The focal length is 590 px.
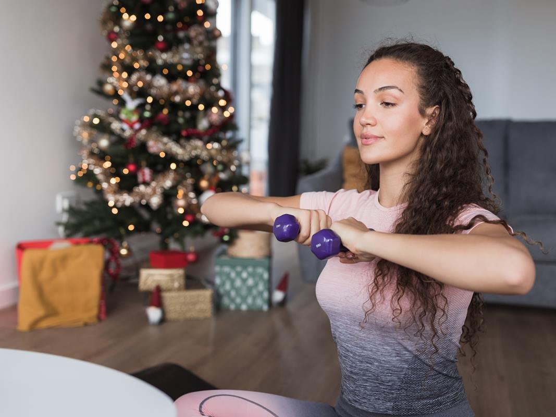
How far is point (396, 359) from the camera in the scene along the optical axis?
1098 mm

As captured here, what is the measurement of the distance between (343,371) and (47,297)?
6.34ft

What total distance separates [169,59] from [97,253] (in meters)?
1.06

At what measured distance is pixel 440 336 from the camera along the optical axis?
3.62ft

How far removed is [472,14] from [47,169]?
4597mm

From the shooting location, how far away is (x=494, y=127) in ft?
11.9

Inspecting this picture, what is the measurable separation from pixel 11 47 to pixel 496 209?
258 cm

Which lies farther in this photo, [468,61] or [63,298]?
[468,61]

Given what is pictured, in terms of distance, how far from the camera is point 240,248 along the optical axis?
306cm

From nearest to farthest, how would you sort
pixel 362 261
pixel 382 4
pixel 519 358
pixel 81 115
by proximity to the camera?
pixel 362 261 < pixel 519 358 < pixel 81 115 < pixel 382 4

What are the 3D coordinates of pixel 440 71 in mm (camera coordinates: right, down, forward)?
(314, -264, 1133)

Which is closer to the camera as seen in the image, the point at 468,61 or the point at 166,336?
the point at 166,336

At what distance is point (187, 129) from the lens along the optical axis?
10.3 feet

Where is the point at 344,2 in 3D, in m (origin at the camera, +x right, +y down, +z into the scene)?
(0.72, -2.23, 6.37)

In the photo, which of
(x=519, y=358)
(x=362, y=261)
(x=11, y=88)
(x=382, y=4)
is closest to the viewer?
(x=362, y=261)

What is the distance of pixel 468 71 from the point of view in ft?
19.7

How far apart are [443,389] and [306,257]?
2.06m

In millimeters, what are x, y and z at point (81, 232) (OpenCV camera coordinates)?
(-1096, 135, 3302)

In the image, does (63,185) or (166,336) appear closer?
(166,336)

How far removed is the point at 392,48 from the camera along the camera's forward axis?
1.16 m

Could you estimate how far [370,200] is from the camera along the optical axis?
126 cm

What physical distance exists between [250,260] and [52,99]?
137 centimetres

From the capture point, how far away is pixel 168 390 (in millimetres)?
1874
